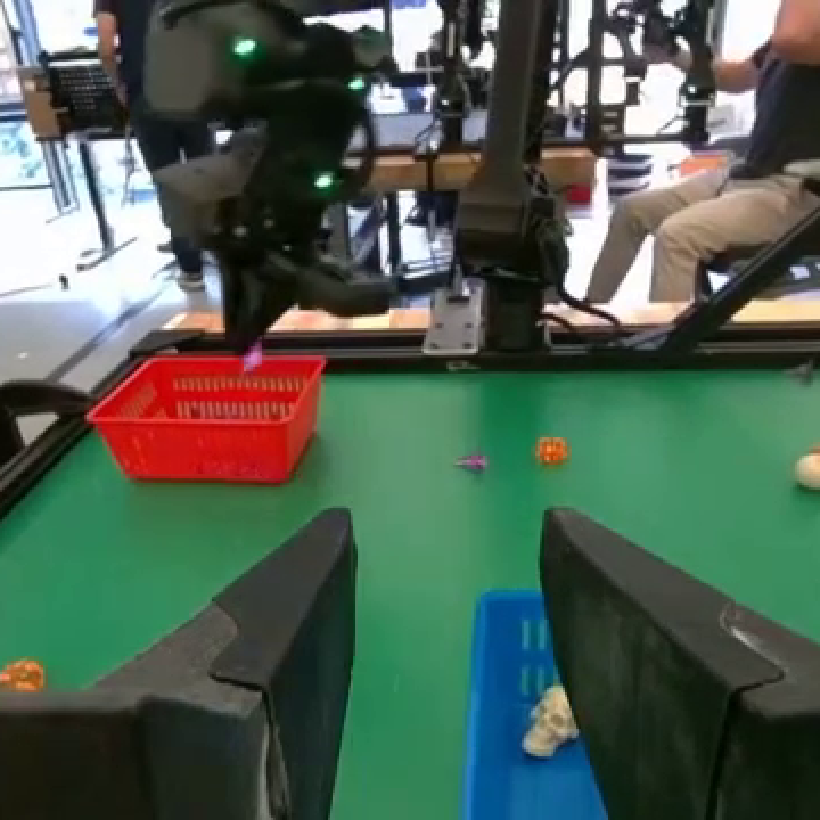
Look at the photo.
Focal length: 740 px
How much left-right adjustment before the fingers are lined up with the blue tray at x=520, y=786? right 5 centimeters
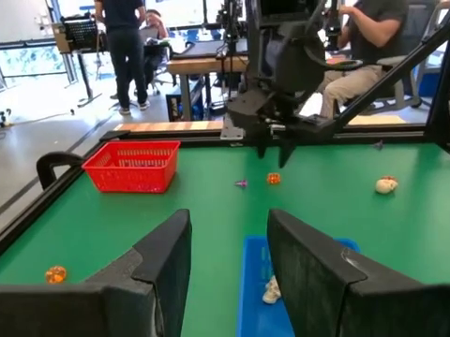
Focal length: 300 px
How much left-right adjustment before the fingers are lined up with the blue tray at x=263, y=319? right 5 centimeters
